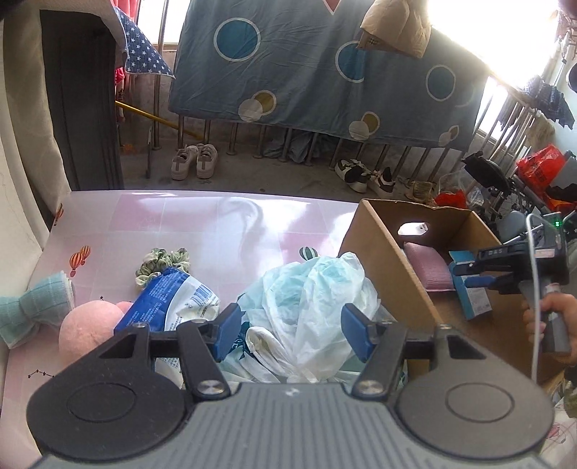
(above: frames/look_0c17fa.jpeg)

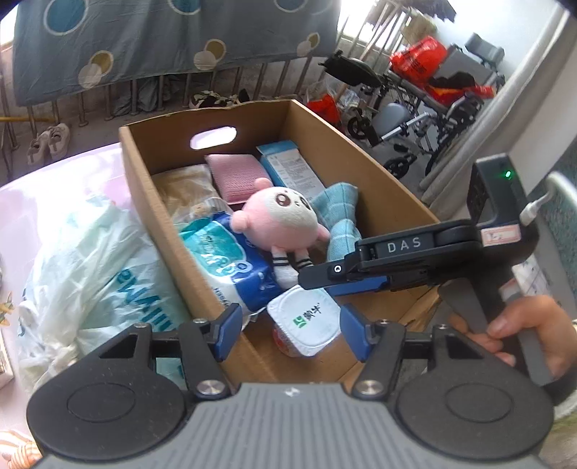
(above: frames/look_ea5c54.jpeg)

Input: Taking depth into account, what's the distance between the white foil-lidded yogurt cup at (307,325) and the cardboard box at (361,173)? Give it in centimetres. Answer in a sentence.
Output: The distance separating the white foil-lidded yogurt cup at (307,325) and the cardboard box at (361,173) is roughly 24.1 centimetres.
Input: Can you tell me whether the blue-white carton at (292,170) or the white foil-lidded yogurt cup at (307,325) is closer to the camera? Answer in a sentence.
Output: Checking the blue-white carton at (292,170) against the white foil-lidded yogurt cup at (307,325), the one with less depth is the white foil-lidded yogurt cup.
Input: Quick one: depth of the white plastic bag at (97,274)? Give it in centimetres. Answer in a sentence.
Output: The z-distance from the camera to the white plastic bag at (97,274) is 17.1 centimetres.
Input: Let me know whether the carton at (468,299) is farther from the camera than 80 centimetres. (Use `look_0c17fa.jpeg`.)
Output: No.
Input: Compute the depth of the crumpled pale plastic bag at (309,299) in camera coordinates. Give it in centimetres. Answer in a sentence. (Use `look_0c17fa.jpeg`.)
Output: The z-distance from the camera to the crumpled pale plastic bag at (309,299) is 25.9 centimetres.
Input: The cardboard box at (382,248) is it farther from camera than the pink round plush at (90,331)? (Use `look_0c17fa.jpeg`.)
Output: Yes.
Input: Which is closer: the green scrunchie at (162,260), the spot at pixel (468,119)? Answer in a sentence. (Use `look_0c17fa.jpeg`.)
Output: Depth-wise, of the green scrunchie at (162,260) and the spot at pixel (468,119), the nearer is the green scrunchie at (162,260).
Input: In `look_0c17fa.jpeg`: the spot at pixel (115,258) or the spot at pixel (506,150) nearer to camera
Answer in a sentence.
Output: The spot at pixel (115,258) and the spot at pixel (506,150) differ in depth, and the closer of them is the spot at pixel (115,258).
